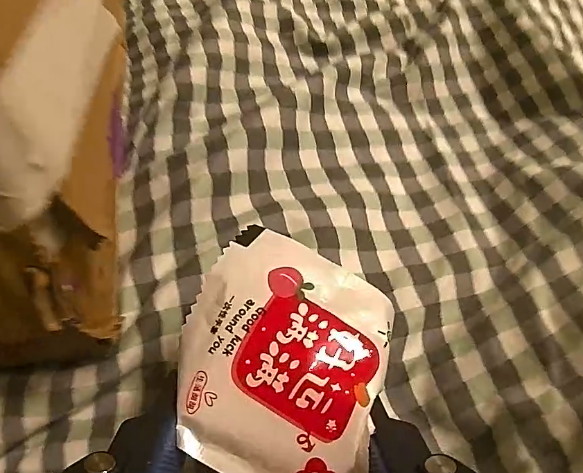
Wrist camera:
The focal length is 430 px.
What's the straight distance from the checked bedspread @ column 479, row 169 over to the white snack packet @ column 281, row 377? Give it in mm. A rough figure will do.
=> About 169 mm
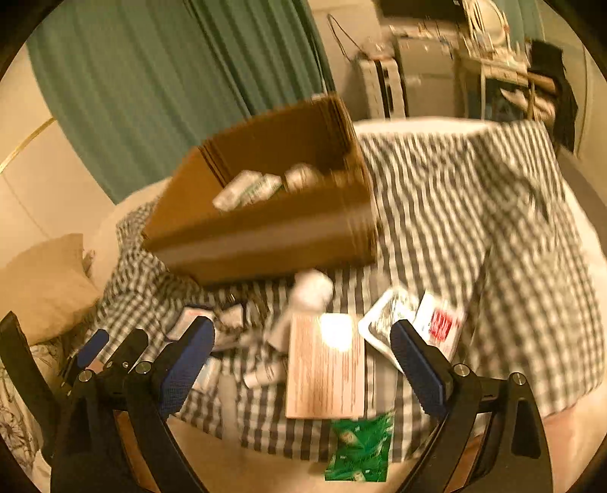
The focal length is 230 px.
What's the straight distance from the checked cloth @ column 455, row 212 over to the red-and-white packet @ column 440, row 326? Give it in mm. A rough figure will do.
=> About 180 mm
